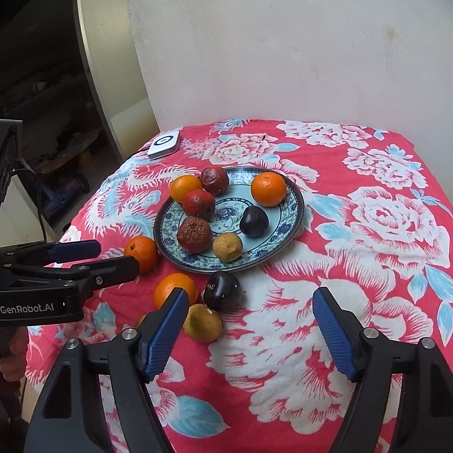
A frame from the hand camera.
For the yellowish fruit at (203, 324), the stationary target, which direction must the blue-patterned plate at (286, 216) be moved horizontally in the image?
left
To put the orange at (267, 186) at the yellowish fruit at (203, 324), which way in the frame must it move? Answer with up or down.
down
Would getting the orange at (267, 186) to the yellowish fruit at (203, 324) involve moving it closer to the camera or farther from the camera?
closer
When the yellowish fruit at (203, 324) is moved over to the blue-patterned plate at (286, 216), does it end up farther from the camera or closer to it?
farther
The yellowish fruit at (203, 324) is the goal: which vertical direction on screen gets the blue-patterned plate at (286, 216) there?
down
